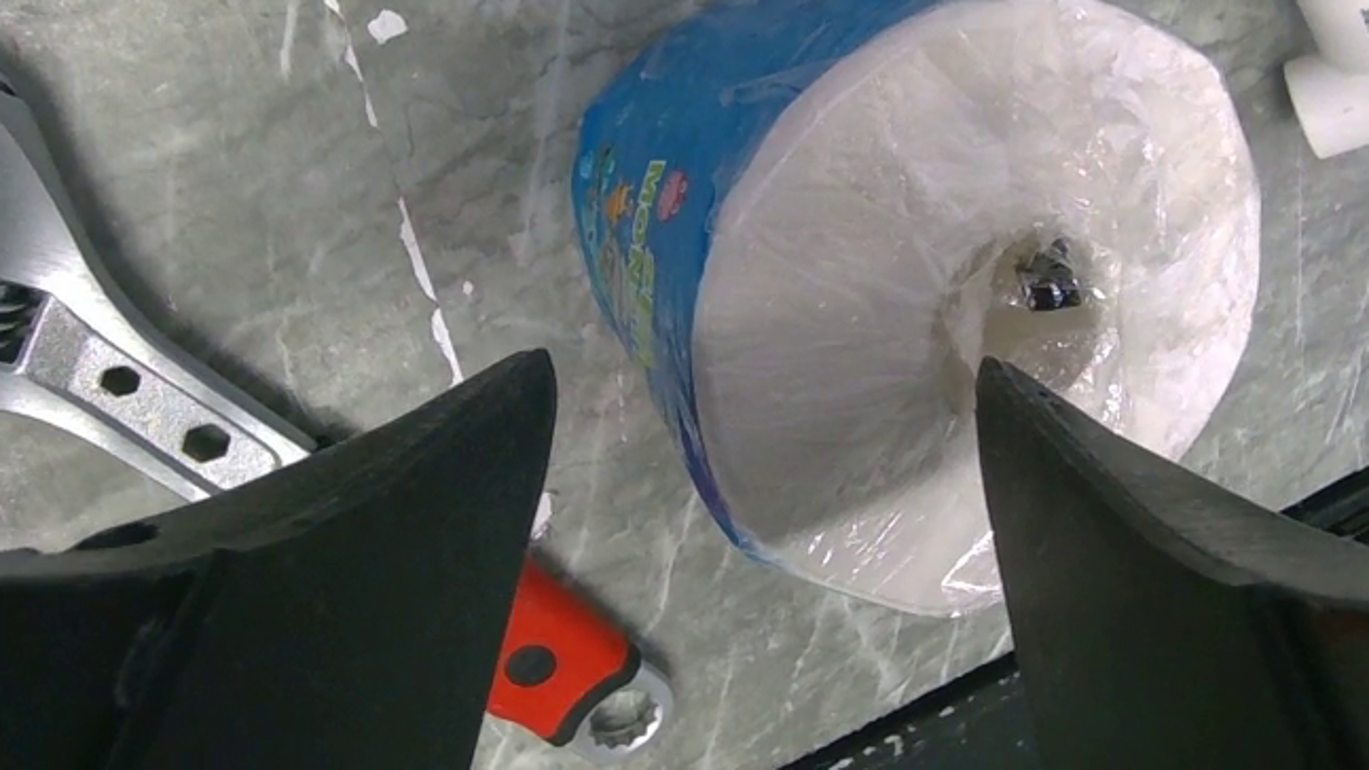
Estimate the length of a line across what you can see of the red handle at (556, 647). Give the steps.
Real span ≈ 3.7 cm
Endpoints: (501, 719), (589, 607)
Apparent span = √((589 - 501)² + (719 - 607)²) = 142 px
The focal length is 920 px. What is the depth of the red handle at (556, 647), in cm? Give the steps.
Depth = focal length · real span / apparent span = 920 · 3.7 / 142 = 24.0 cm
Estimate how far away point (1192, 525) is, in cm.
8.1
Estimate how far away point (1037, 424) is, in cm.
11.2
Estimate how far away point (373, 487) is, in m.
0.09
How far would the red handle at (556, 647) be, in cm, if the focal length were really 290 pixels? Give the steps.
Depth = focal length · real span / apparent span = 290 · 3.7 / 142 = 7.6 cm
